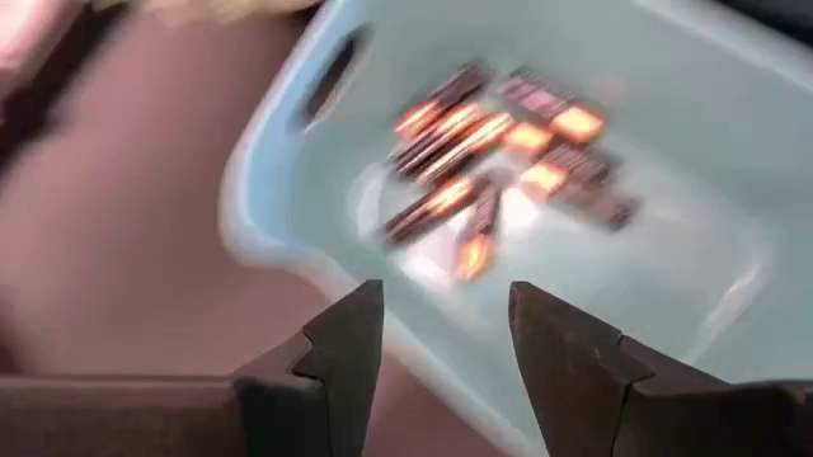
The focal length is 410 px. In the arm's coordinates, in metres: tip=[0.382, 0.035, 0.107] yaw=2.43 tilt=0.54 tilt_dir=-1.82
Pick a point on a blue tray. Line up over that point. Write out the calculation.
Blue tray: at (692, 279)
Spot straight below the gripper: (482, 296)
Error right in the picture ≈ 0.095 m
Error up in the picture ≈ 0.008 m
Picture right, in the arm's axes = (cos(yaw), sin(yaw)) = (cos(2.43), sin(2.43)) = (-0.757, 0.653)
Picture up, in the arm's axes = (-sin(yaw), cos(yaw)) = (-0.653, -0.757)
Move = error right × picture right + error up × picture up = 0.095 × (-0.757, 0.653) + 0.008 × (-0.653, -0.757) = (-0.077, 0.056) m
Target = tip + move = (0.382, 0.035) + (-0.077, 0.056) = (0.305, 0.091) m
Length of the move = √((-0.077)² + 0.056²) = 0.095 m
Lined up already (within 0.02 m)? 0.095 ≥ 0.02, so no
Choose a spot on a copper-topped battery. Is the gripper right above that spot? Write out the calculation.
Copper-topped battery: at (554, 107)
Spot straight below the gripper: (482, 296)
Error right in the picture ≈ 0.036 m
Error up in the picture ≈ 0.089 m
Picture right, in the arm's axes = (cos(yaw), sin(yaw)) = (cos(2.43), sin(2.43)) = (-0.757, 0.653)
Picture up, in the arm's axes = (-sin(yaw), cos(yaw)) = (-0.653, -0.757)
Move = error right × picture right + error up × picture up = 0.036 × (-0.757, 0.653) + 0.089 × (-0.653, -0.757) = (-0.085, -0.044) m
Target = tip + move = (0.382, 0.035) + (-0.085, -0.044) = (0.297, -0.009) m
Length of the move = √((-0.085)² + (-0.044)²) = 0.096 m
Lined up (within 0.02 m)? 0.096 ≥ 0.02, so no
